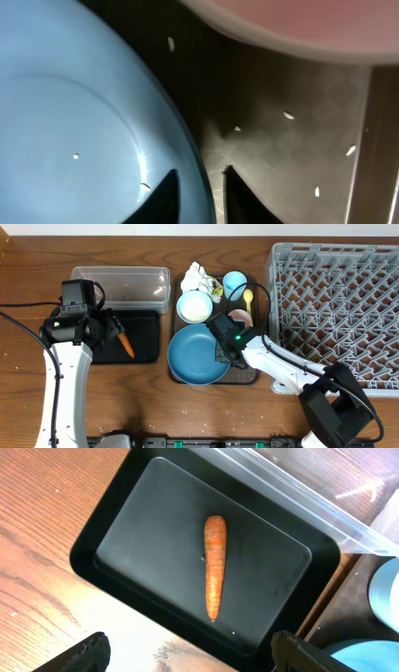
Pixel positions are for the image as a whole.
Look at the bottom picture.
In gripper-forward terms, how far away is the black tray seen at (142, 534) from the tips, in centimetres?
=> ~19.6 cm
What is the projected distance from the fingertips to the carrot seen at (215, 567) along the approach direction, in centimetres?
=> ~15.9 cm
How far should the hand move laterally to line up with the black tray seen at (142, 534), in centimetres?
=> 6.1 cm left
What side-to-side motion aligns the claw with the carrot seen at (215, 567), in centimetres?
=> 3.1 cm right
